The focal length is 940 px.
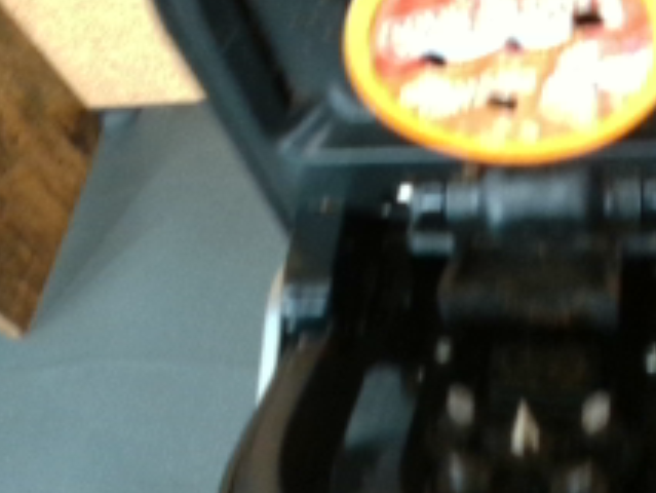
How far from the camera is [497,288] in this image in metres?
0.17

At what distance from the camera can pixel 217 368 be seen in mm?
520

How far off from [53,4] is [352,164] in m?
0.44

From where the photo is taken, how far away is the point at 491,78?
14.9 cm

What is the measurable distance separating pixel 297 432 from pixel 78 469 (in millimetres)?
375

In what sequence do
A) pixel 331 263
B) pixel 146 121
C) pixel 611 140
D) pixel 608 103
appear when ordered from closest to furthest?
pixel 608 103 < pixel 611 140 < pixel 331 263 < pixel 146 121

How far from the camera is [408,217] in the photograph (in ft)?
0.67

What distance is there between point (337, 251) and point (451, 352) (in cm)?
3.5

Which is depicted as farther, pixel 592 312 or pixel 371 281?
pixel 371 281

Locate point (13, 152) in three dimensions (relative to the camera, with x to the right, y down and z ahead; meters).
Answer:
(-0.195, -0.058, 0.590)

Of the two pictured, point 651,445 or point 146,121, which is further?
point 146,121

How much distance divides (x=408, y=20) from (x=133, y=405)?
1.370ft

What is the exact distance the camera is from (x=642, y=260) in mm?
179

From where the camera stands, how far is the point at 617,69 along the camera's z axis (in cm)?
14.1

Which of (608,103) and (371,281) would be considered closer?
(608,103)

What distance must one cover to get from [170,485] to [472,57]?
38.9 centimetres

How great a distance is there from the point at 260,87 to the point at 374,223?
0.155 ft

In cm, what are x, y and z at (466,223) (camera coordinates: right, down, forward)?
(2.8, -0.5, 18.9)

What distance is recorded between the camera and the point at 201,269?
56.2 cm

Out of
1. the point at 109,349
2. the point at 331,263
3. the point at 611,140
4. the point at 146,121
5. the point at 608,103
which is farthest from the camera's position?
the point at 146,121

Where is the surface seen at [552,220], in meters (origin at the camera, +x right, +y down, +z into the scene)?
(0.043, -0.005, 0.181)

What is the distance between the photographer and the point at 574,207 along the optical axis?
180 millimetres

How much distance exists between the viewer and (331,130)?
0.19 meters
